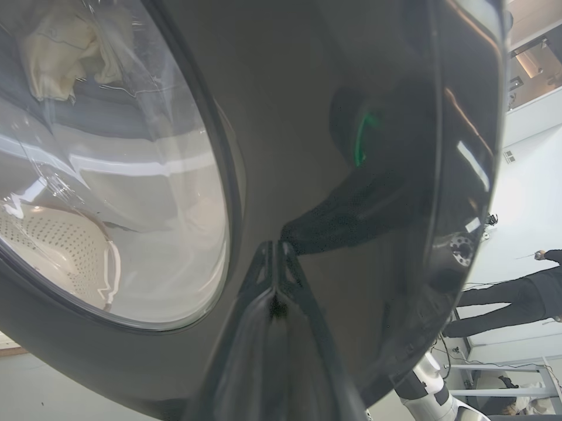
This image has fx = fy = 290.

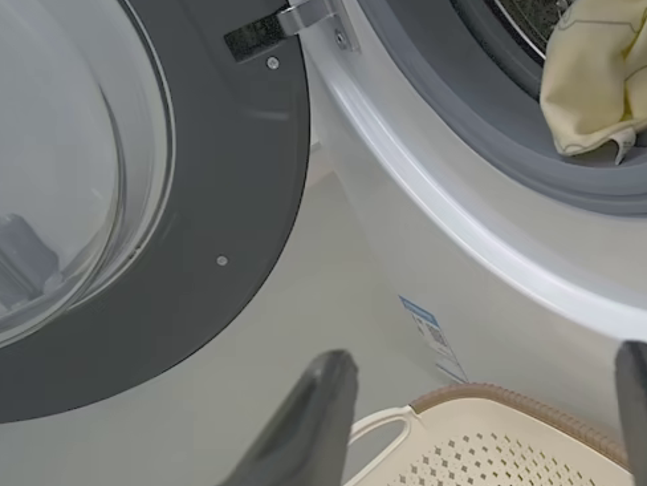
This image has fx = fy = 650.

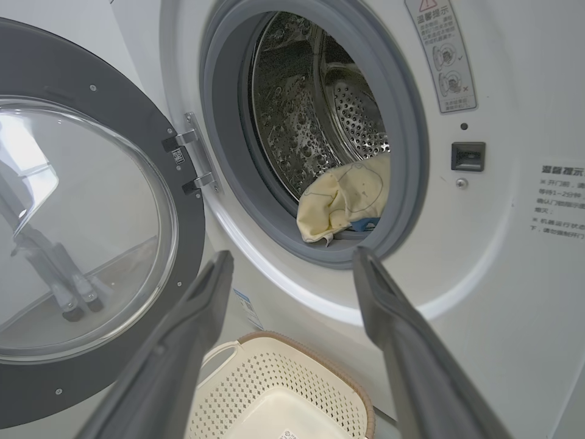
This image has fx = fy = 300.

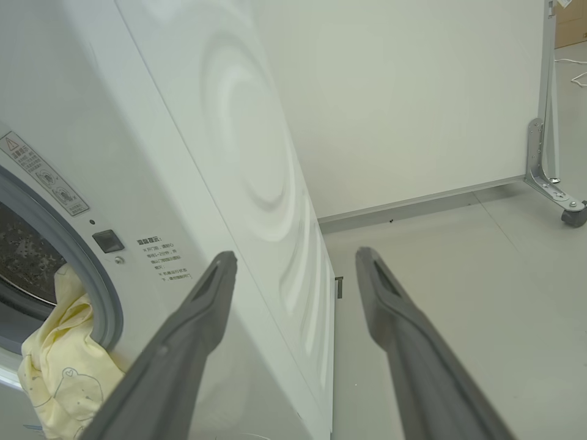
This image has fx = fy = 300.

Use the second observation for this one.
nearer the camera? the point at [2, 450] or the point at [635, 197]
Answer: the point at [635, 197]
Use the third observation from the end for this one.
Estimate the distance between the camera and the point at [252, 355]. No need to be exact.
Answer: 3 ft
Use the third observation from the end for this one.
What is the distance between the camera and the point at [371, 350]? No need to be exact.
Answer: 3 ft
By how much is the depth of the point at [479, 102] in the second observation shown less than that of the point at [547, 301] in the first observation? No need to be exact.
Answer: 5 ft
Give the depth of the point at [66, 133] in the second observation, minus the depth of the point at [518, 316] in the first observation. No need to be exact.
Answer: -5 ft
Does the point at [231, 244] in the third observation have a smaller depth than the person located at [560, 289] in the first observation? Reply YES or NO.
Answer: YES
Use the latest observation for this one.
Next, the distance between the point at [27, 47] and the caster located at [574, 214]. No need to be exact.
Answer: 3 ft
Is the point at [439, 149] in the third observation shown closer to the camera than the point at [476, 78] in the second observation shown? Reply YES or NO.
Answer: YES
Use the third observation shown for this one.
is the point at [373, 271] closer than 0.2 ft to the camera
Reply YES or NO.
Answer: NO
